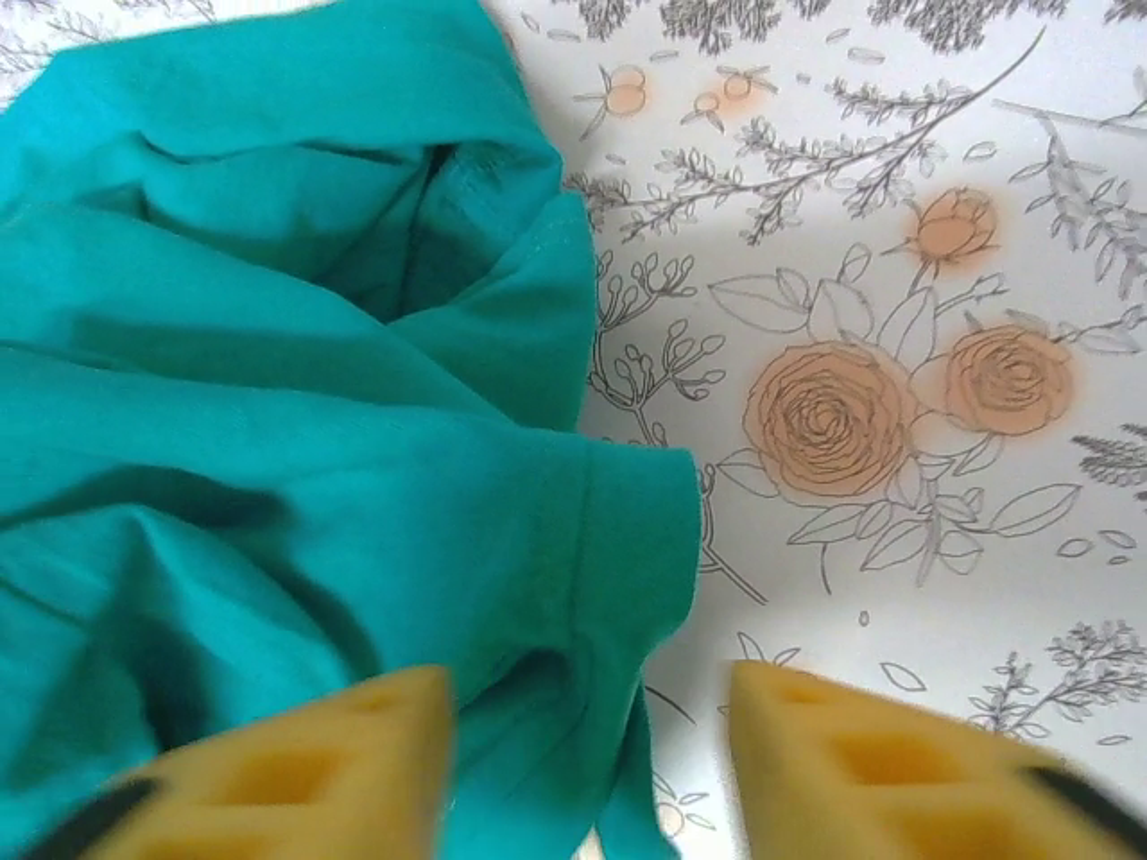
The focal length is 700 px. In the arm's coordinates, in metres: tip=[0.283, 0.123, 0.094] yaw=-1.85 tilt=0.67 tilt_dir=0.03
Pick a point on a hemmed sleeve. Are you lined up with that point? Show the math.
Hemmed sleeve: pixel (619, 538)
Where the gripper would land if it went straight down: (624, 667)
Error right in the picture: about 0.001 m
Error up in the picture: about 0.021 m
Picture right, in the arm's axes = (cos(yaw), sin(yaw)) = (cos(-1.85), sin(-1.85)) = (-0.276, -0.961)
Picture up, in the arm's axes = (-sin(yaw), cos(yaw)) = (0.961, -0.276)
Move = error right * picture right + error up * picture up = 0.001 * (-0.276, -0.961) + 0.021 * (0.961, -0.276) = (0.020, -0.007) m
New position = tip + move = (0.283, 0.123) + (0.020, -0.007) = (0.303, 0.116) m
Length of the move = sqrt(0.020^2 + (-0.007)^2) = 0.021 m
Lined up (within 0.02 m)? 0.021 >= 0.02, so no
